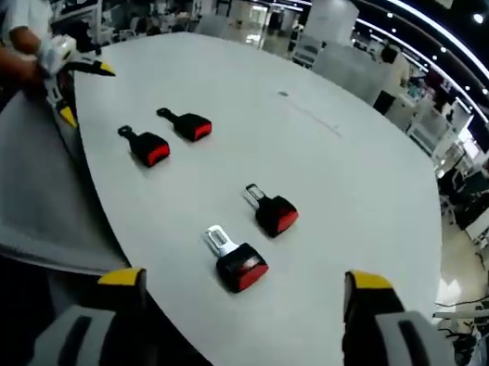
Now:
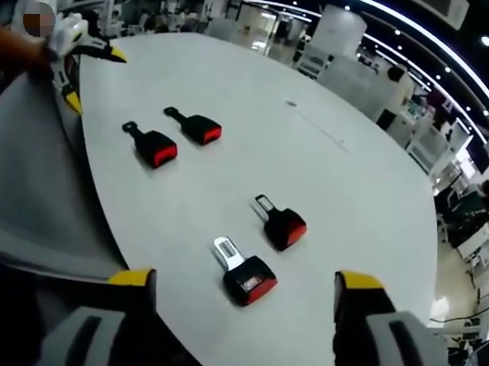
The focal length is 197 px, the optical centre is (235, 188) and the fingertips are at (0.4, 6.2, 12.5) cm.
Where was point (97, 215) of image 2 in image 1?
[99, 214]
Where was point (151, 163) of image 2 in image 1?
[146, 163]
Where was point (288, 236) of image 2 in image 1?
[279, 223]
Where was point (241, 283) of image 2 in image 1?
[233, 270]
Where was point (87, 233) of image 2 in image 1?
[90, 229]
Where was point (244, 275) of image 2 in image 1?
[236, 262]
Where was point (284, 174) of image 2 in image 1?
[275, 163]
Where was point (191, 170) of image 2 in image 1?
[184, 166]
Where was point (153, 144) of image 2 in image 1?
[147, 144]
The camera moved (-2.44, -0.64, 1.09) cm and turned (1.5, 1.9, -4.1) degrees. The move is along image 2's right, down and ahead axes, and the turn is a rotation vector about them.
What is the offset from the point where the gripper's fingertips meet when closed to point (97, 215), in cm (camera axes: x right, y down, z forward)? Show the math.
Match in image 1: (99, 214)
Lens distortion: too large to triangulate
Depth by eye ≈ 23.1 cm
Right of the camera ≈ -19.8 cm
Down from the camera ≈ 3.9 cm
Offset = (right, down, depth) - fingertips = (-19.8, 3.9, 23.1) - (0.4, 6.2, 12.5) = (-20.2, -2.3, 10.6) cm
Between the fingers? no
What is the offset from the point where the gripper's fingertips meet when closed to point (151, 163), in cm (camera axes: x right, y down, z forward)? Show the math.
Match in image 1: (146, 163)
Lens distortion: too large to triangulate
Depth by eye ≈ 29.2 cm
Right of the camera ≈ -13.3 cm
Down from the camera ≈ -3.9 cm
Offset = (right, down, depth) - fingertips = (-13.3, -3.9, 29.2) - (0.4, 6.2, 12.5) = (-13.7, -10.1, 16.7) cm
Between the fingers? no
